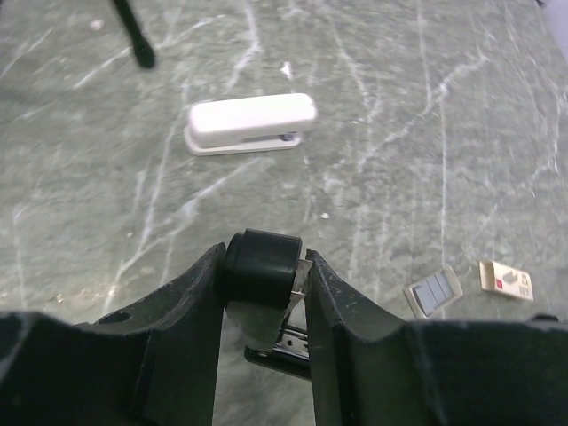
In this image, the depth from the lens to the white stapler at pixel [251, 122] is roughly 271 mm.
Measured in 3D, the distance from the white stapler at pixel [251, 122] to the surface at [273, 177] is 58 mm.
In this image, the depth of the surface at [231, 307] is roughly 142 mm.
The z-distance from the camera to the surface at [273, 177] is 312 mm.
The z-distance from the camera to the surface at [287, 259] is 134 mm.
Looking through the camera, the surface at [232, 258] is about 132 mm away.
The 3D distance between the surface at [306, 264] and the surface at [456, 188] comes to 337 mm.
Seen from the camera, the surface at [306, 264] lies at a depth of 132 mm.
